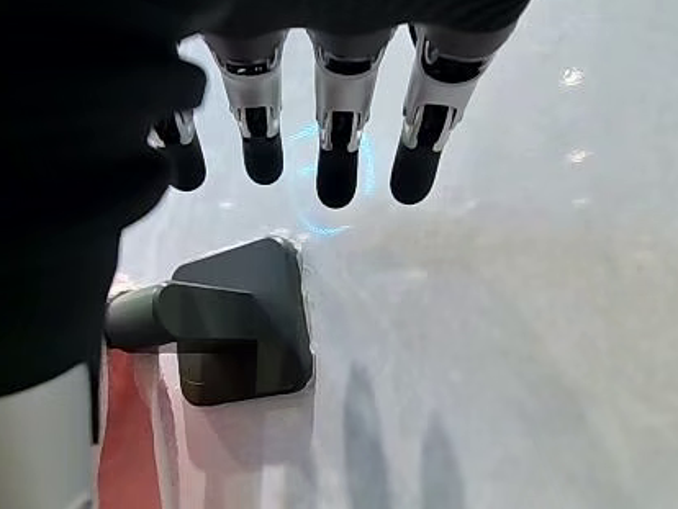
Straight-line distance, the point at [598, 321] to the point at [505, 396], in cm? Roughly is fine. ~5 centimetres
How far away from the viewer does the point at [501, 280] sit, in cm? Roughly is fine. ~25 centimetres
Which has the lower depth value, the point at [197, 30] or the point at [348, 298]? The point at [197, 30]
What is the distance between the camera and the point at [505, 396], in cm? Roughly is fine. ~23 centimetres
